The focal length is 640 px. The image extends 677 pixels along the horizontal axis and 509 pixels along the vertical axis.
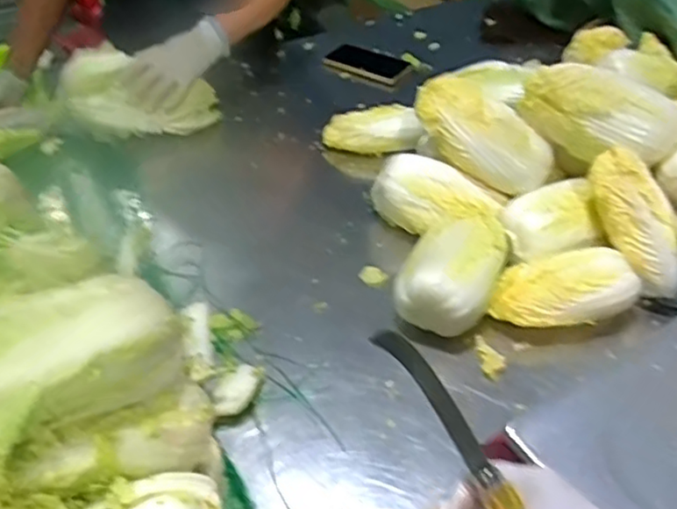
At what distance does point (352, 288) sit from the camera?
827 mm

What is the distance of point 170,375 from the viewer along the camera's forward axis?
59.0cm

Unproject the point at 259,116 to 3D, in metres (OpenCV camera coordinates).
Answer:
(-0.136, -0.237, 1.104)

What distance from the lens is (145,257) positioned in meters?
0.854

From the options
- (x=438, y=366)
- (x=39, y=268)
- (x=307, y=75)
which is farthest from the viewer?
(x=307, y=75)

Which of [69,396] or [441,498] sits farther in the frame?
[441,498]

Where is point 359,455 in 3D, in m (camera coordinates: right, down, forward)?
(0.022, 0.204, 0.654)

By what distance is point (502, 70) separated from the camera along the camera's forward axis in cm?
89.9

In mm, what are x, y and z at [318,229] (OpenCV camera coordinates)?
(-28, -35, 908)

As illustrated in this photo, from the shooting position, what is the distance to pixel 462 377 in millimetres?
715

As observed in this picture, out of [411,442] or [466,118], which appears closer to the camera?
[411,442]

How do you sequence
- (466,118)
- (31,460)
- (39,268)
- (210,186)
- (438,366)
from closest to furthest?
(31,460) < (39,268) < (438,366) < (466,118) < (210,186)

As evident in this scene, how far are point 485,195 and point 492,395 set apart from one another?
28.0 cm

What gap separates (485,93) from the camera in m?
0.851

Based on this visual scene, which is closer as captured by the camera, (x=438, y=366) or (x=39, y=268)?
(x=39, y=268)

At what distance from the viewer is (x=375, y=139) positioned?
100.3 centimetres

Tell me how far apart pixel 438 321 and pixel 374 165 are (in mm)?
350

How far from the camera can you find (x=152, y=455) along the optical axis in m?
0.546

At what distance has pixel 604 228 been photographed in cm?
77.0

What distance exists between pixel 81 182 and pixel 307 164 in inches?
13.84

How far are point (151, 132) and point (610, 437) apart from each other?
0.808m

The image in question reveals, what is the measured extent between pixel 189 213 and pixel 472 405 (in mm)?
548

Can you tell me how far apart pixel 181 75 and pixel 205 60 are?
4.7 cm
